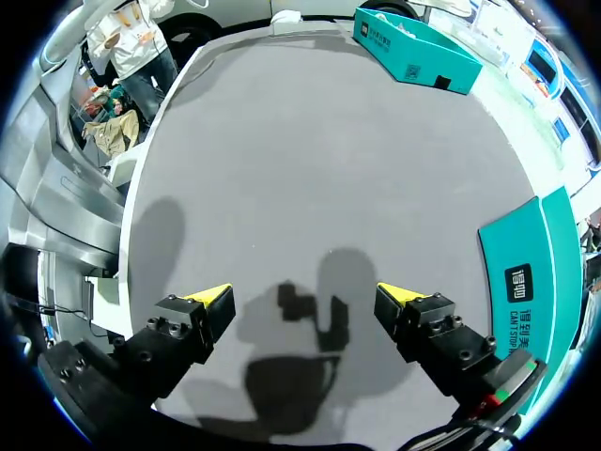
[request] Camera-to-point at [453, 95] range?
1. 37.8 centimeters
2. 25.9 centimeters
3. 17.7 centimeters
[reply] 1. 37.8 centimeters
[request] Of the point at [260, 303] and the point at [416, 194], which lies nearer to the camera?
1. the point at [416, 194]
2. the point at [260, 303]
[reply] 2. the point at [260, 303]
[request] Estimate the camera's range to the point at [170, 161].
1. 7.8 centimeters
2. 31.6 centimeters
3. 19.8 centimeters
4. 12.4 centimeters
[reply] 2. 31.6 centimeters
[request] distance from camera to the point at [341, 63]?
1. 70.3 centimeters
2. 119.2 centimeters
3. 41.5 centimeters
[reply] 3. 41.5 centimeters
